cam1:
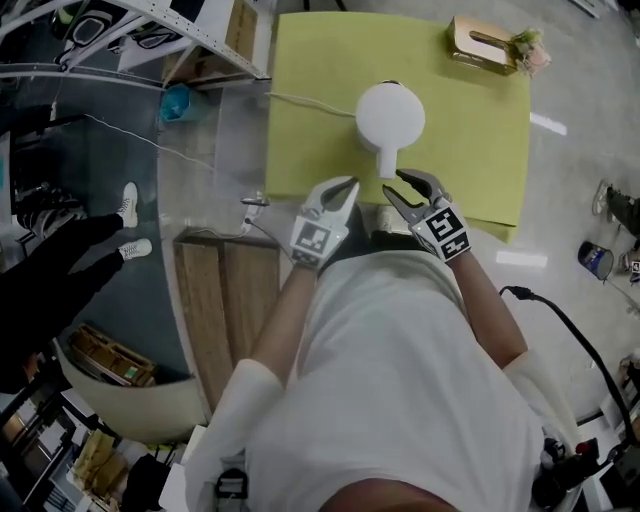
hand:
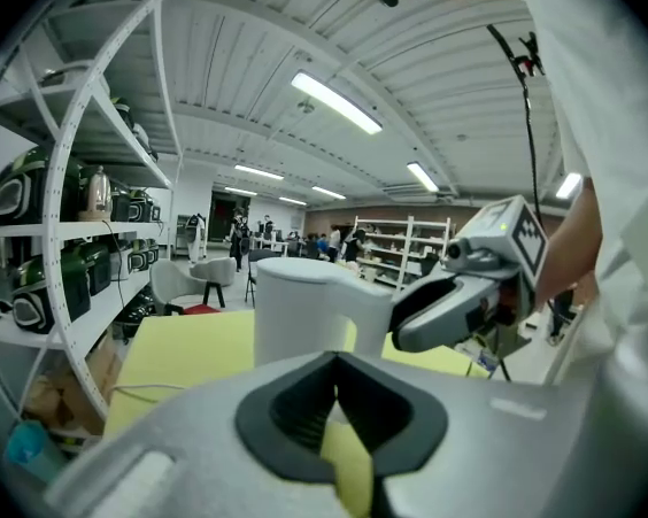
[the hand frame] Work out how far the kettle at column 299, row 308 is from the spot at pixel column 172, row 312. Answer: Around 1.3 m, point to point.
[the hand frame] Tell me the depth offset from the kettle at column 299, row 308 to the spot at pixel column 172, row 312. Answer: 0.8 m farther.
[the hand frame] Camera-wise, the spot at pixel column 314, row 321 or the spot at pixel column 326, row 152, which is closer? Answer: I'd say the spot at pixel column 314, row 321.
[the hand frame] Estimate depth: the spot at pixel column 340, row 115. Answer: Roughly 2.2 m from the viewpoint.
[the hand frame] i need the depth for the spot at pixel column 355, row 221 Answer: The spot at pixel column 355, row 221 sits about 5.5 m away.
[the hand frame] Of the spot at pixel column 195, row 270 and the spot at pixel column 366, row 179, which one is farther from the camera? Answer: The spot at pixel column 366, row 179, it's more distant.
